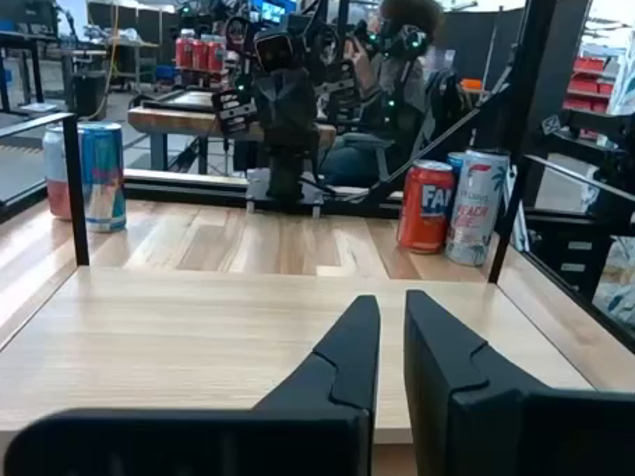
Which one is more distant from the lens: pixel 345,384 or pixel 542,299?
=> Pixel 542,299
Depth check: is pixel 461,249 in front of pixel 76,36 from the camera's point of view? Answer yes or no.
=> Yes
checking depth order, pixel 31,398 or pixel 249,112 nearer the camera?
=> Pixel 31,398
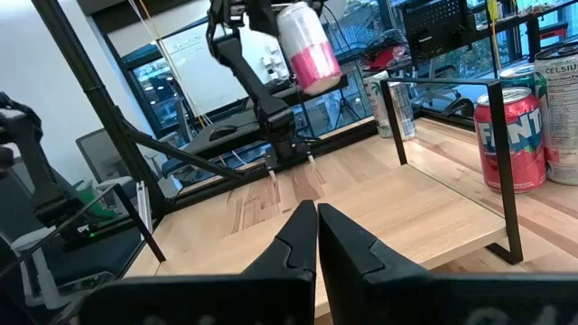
Which one is more distant from the lens: pixel 412,35 or pixel 135,41?
=> Pixel 135,41
Depth check: is pixel 461,239 in front of pixel 206,73 from the camera's point of view? Answer yes or no.
=> Yes
checking depth order, pixel 305,242 or pixel 139,257 nearer the camera?
=> Pixel 305,242
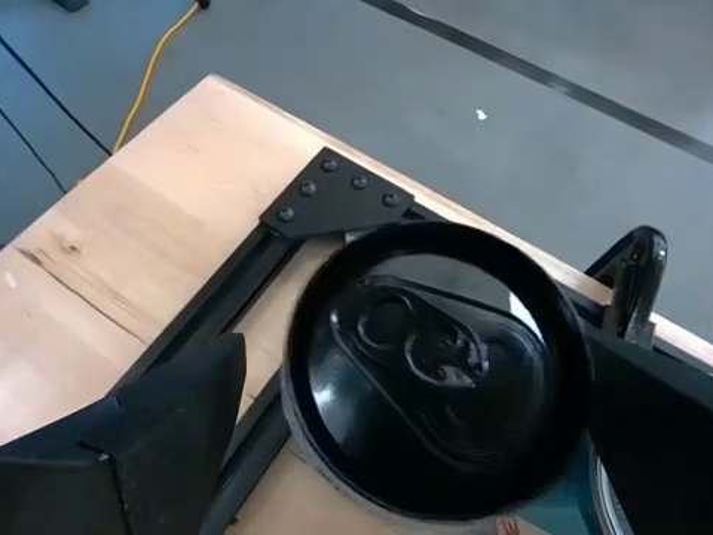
Which one is more distant from the lens: pixel 578,202 or pixel 49,483?
=> Pixel 578,202
Depth check: is pixel 504,40 in front of pixel 266,468 from the camera's point of view? Answer yes or no.
=> No
